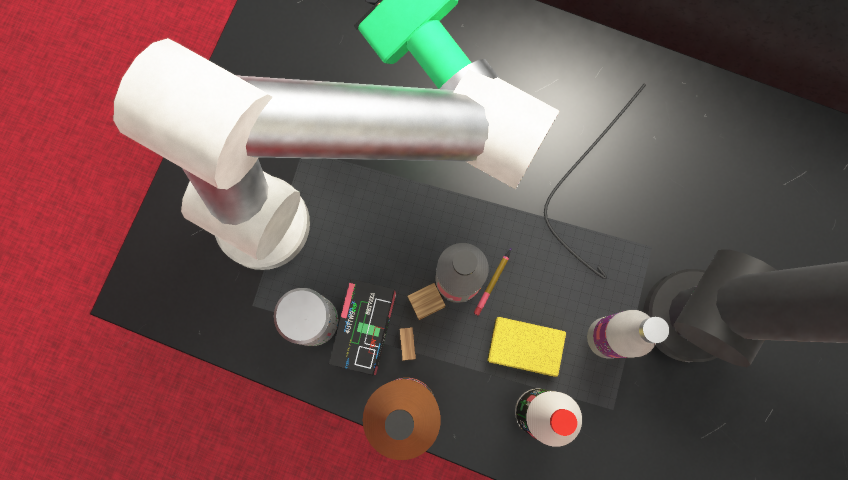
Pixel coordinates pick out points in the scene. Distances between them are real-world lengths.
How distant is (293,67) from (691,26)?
0.66 m

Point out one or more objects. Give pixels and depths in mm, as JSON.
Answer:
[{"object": "can", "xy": [305, 317], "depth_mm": 987}, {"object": "sponge", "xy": [526, 346], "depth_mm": 1065}]

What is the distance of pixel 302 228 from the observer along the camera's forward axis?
1.08 metres

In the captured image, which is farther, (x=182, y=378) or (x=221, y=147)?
(x=182, y=378)

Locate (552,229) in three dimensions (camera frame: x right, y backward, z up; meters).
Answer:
(0.191, -1.114, 0.016)

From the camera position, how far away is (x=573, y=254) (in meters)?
1.11

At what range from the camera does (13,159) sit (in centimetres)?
199.1

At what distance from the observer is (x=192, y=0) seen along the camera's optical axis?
2.07m

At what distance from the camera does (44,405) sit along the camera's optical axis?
188.4 cm

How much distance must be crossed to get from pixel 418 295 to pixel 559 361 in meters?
0.22

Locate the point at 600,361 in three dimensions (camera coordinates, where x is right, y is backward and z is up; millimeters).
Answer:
(255, -1086, -176)

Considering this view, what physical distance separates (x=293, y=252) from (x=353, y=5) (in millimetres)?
406

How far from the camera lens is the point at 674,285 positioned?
1070 mm

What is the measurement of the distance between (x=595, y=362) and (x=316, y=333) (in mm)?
406

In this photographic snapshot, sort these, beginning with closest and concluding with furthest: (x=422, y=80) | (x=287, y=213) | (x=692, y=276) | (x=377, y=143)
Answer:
1. (x=377, y=143)
2. (x=287, y=213)
3. (x=692, y=276)
4. (x=422, y=80)

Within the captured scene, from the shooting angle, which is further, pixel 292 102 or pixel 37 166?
pixel 37 166

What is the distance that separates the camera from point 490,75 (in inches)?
33.72

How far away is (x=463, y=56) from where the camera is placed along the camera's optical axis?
0.88 meters
